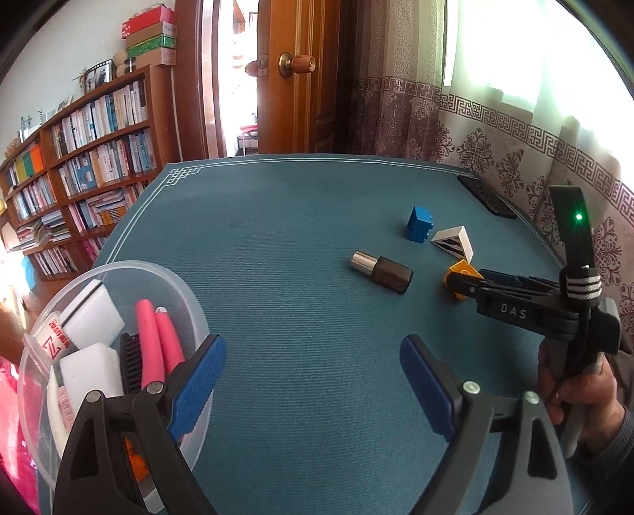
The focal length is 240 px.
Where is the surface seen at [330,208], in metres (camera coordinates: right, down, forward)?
(0.024, -0.083, 0.317)

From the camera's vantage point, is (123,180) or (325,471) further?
(123,180)

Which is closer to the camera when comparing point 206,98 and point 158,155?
point 158,155

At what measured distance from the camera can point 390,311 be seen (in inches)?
7.98

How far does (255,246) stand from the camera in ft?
0.84

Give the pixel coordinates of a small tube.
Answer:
[50,337]

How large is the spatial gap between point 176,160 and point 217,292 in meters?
1.13

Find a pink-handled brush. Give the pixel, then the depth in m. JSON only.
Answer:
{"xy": [149, 349], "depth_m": 0.128}

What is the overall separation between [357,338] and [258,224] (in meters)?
0.18

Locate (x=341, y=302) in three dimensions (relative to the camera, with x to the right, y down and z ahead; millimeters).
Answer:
(25, 27, 208)

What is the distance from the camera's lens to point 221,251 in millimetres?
248

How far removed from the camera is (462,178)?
0.45m

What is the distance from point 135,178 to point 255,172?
921 mm

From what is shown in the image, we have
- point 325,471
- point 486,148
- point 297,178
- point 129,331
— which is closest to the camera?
point 325,471

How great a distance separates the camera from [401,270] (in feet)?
0.70

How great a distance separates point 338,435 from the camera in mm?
130

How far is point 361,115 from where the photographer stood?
0.73 meters

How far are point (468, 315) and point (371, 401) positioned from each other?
0.432 ft

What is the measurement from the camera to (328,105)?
73.7cm

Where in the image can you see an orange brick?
(137, 462)
